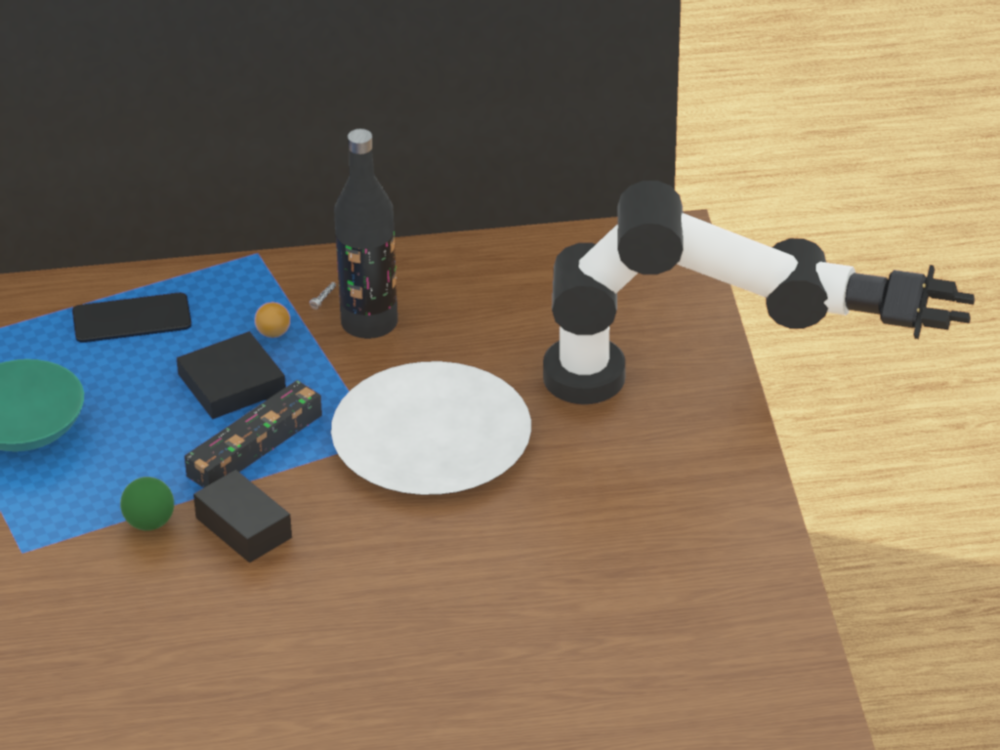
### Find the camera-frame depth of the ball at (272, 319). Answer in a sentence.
The ball at (272, 319) appears at a camera distance of 3.94 m.

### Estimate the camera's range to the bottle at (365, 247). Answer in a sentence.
From where the picture was taken, the bottle at (365, 247) is about 3.87 m away.

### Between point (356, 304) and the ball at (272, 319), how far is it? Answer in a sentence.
As the crow flies, the ball at (272, 319) to point (356, 304) is 0.11 m.

